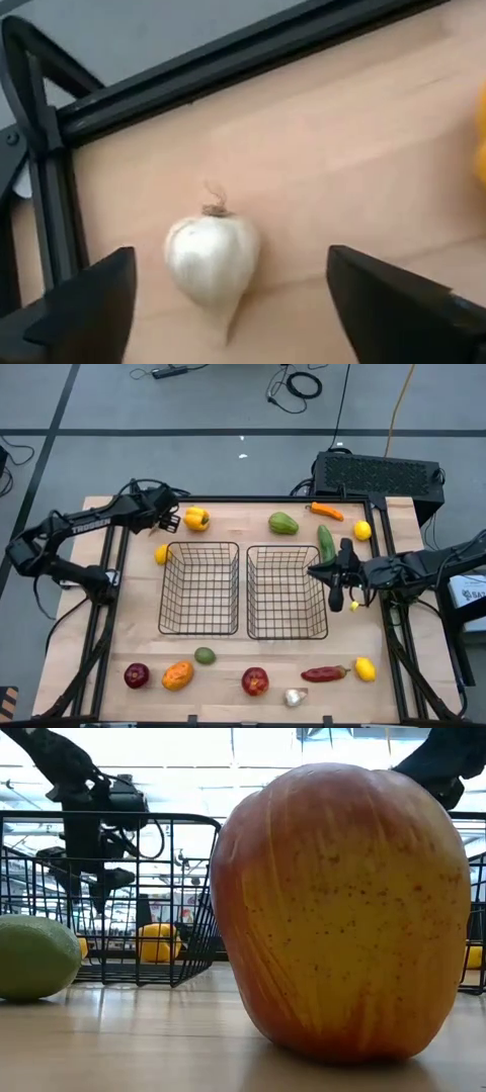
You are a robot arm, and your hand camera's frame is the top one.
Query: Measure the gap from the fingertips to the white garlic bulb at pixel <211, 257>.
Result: 0.058 meters
